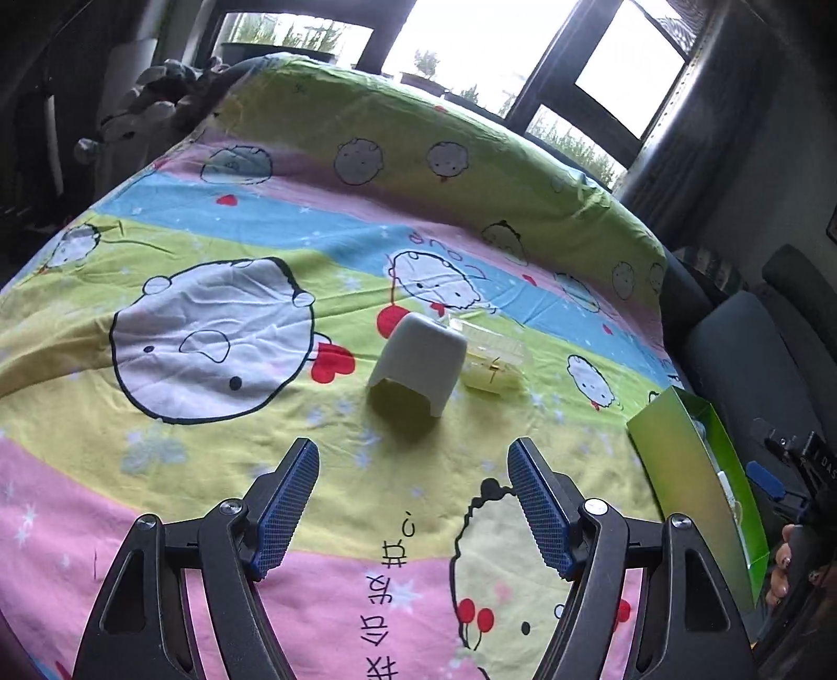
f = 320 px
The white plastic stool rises 49 millimeters from the bed.
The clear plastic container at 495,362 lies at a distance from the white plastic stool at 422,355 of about 76 millimeters.
